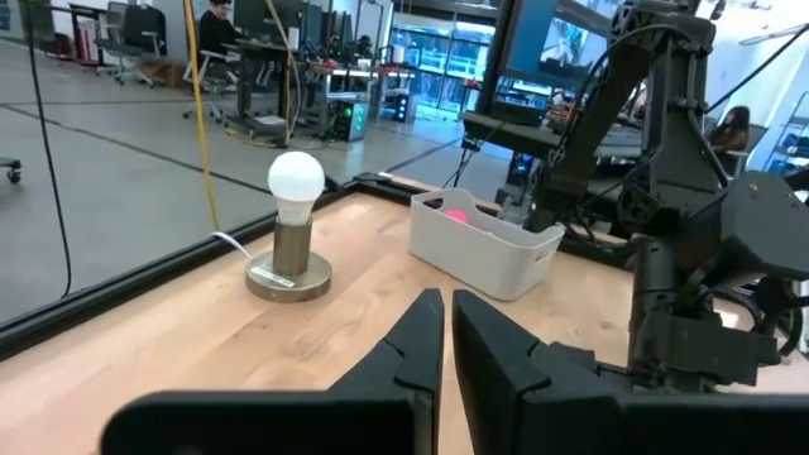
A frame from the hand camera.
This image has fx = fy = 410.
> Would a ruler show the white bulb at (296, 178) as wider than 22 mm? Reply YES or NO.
YES
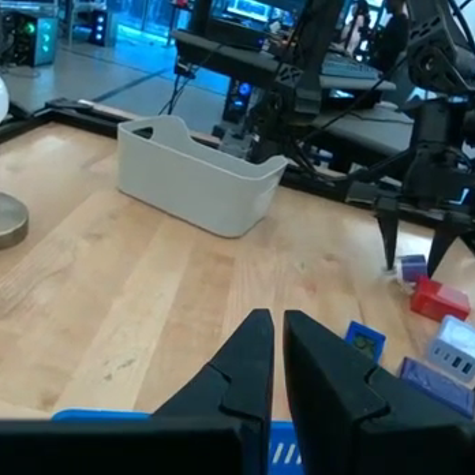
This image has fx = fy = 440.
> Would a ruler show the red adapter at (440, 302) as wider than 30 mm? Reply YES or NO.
YES
